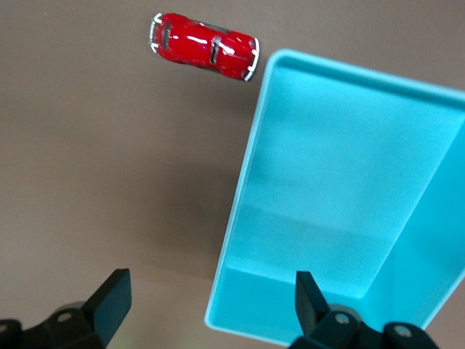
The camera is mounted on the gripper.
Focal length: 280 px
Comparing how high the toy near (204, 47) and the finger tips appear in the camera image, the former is higher.
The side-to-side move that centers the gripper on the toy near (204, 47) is 1.8 cm left.
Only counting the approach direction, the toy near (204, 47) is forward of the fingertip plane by 13.8 cm.
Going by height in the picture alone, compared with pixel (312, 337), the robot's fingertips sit higher.
